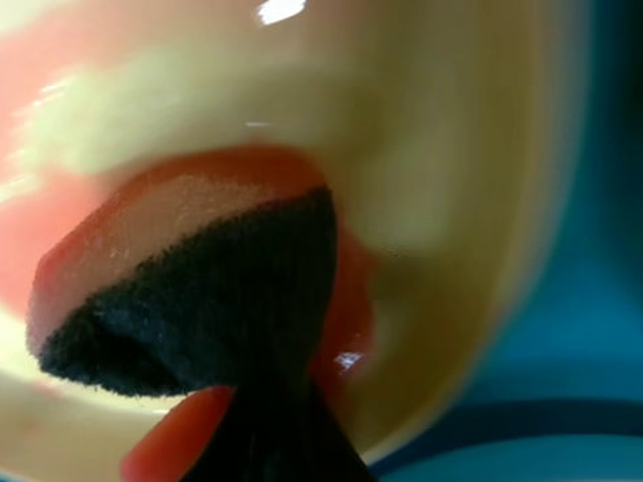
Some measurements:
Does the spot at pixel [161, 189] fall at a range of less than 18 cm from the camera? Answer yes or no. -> Yes.
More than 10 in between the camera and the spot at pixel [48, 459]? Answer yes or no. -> No.
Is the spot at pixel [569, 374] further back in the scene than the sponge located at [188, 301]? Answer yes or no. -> Yes.
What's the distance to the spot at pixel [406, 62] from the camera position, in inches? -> It's 3 in away.
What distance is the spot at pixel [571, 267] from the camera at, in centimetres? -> That's 9 cm.
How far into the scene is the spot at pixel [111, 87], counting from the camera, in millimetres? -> Depth: 78 mm.
